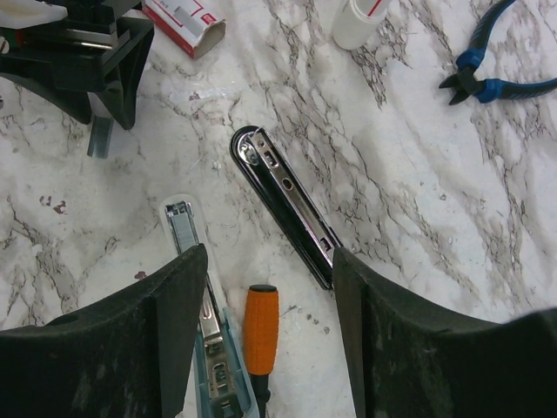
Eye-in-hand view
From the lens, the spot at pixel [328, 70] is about 31.6 cm away.
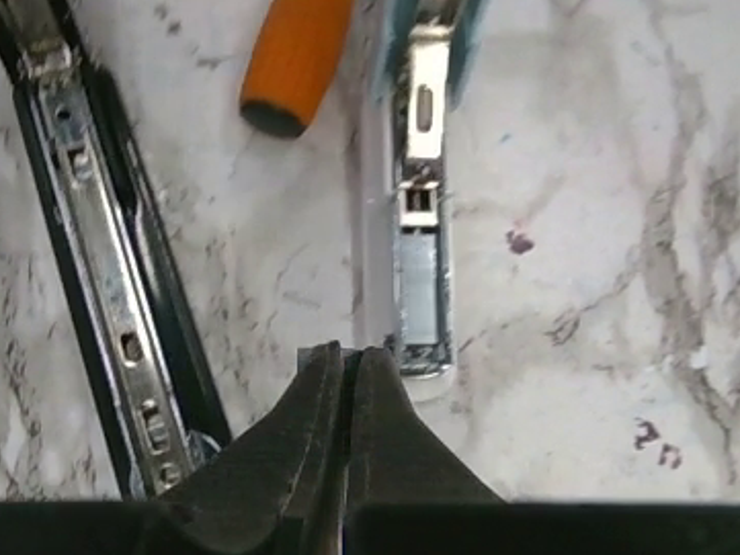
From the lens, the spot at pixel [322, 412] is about 11.1 cm away.
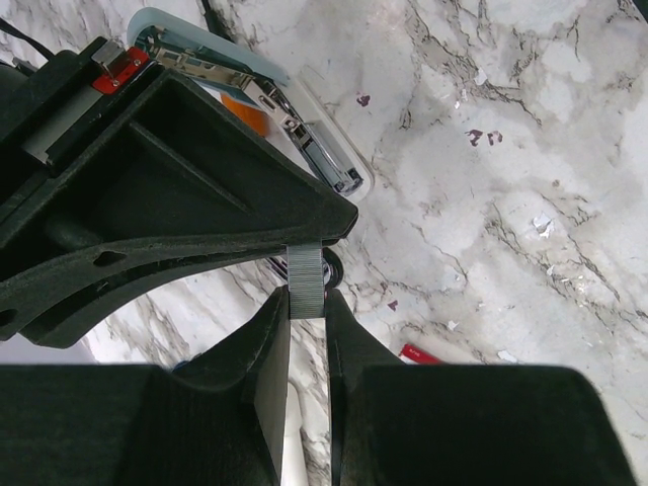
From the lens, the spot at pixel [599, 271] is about 23.2 cm away.
